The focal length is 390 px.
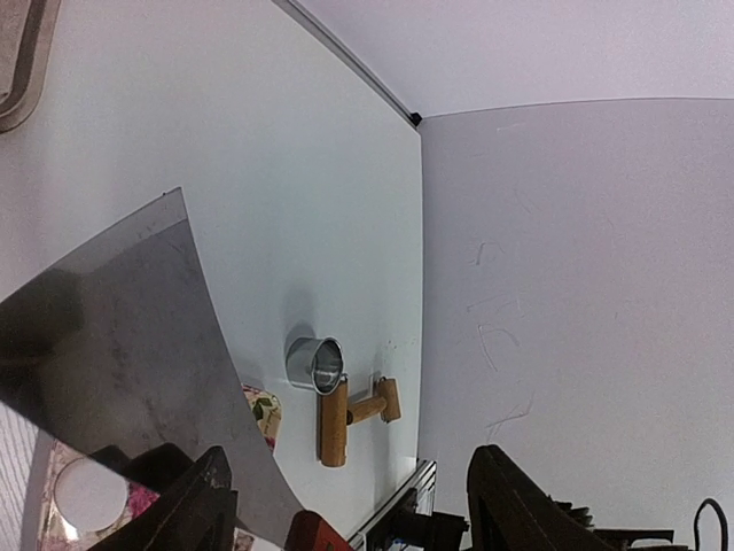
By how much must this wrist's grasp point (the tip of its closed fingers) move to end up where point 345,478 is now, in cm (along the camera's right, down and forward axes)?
(-1.7, 23.9, 39.8)

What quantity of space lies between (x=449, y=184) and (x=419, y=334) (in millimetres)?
312

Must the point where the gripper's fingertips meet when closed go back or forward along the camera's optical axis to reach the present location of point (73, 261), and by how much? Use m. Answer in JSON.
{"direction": "forward", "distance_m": 0.108}

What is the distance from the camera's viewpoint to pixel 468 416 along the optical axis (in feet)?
2.396

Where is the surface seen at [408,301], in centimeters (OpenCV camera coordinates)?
(9.3, 5.9, 70.4)

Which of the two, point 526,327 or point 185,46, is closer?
point 185,46

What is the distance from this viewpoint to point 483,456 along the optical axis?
0.299 ft

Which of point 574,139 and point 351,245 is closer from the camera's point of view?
point 351,245

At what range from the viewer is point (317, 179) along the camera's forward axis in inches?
17.73

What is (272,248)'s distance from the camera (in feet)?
1.246

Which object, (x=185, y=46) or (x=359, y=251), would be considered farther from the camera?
(x=359, y=251)

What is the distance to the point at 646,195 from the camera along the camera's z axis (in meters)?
0.595

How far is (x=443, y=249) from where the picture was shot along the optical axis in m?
0.778

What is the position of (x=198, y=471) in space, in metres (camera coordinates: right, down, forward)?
(-0.036, 0.046, 0.075)

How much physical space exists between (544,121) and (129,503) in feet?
2.832

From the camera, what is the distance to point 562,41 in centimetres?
47.5

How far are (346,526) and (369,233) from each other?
0.437 metres

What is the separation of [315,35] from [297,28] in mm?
48

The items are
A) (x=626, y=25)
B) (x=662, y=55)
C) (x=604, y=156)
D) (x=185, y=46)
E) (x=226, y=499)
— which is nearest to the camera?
(x=226, y=499)

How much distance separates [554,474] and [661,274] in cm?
43.8

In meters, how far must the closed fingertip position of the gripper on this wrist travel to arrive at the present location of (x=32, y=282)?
0.213

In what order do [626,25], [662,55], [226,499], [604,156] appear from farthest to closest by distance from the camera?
1. [604,156]
2. [662,55]
3. [626,25]
4. [226,499]

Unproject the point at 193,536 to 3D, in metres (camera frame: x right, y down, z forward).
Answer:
(-0.036, 0.058, 0.066)

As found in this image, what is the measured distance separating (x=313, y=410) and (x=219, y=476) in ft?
1.203

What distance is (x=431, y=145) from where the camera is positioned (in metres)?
0.804

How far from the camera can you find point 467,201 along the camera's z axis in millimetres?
762

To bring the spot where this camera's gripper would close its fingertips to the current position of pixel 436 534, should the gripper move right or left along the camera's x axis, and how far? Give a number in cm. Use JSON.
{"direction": "right", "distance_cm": 13.0}
